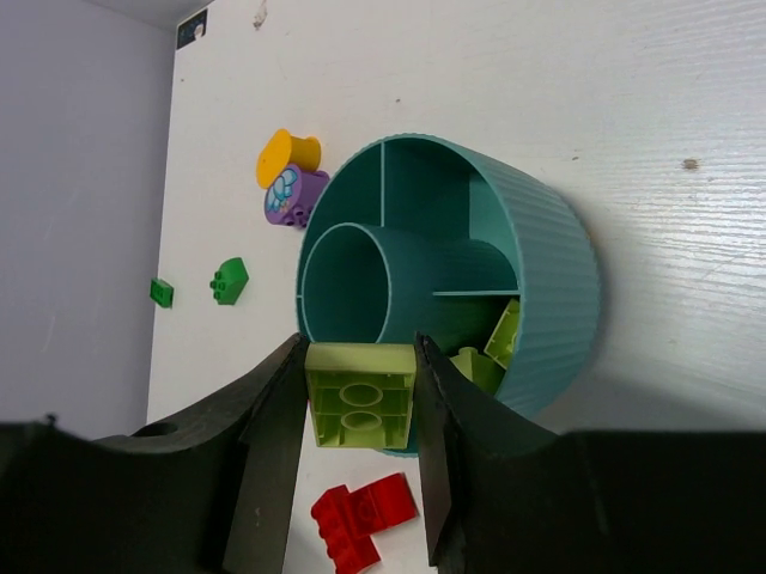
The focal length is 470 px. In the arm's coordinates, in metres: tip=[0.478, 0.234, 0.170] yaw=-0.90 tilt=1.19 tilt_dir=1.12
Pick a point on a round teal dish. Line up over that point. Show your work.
Round teal dish: at (563, 275)
Going straight down, the gripper lands at: (363, 346)
Offset right in the image: about 0.026 m
Offset up in the image: about 0.028 m
Image right, in the arm's axes = (cos(yaw), sin(yaw)) = (cos(-0.90), sin(-0.90)) = (0.622, -0.783)
Image up, in the arm's axes = (-sin(yaw), cos(yaw)) = (0.783, 0.622)
Move = offset right * image right + offset up * image up = 0.026 * (0.622, -0.783) + 0.028 * (0.783, 0.622) = (0.038, -0.003) m
New position = tip + move = (0.478, 0.234) + (0.038, -0.003) = (0.516, 0.231) m
Length of the move = sqrt(0.038^2 + (-0.003)^2) = 0.038 m
Lined up already (within 0.02 m)? 0.038 >= 0.02, so no
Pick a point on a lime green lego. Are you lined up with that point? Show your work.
Lime green lego: at (359, 384)
Going straight down, the gripper lands at: (363, 346)
Offset right in the image: about 0.003 m
Offset up in the image: about -0.012 m
Image right, in the arm's axes = (cos(yaw), sin(yaw)) = (cos(-0.90), sin(-0.90)) = (0.622, -0.783)
Image up, in the arm's axes = (-sin(yaw), cos(yaw)) = (0.783, 0.622)
Move = offset right * image right + offset up * image up = 0.003 * (0.622, -0.783) + (-0.012) * (0.783, 0.622) = (-0.008, -0.010) m
New position = tip + move = (0.478, 0.234) + (-0.008, -0.010) = (0.470, 0.224) m
Length of the move = sqrt((-0.008)^2 + (-0.010)^2) = 0.013 m
Lined up (within 0.02 m)? 0.013 < 0.02, so yes
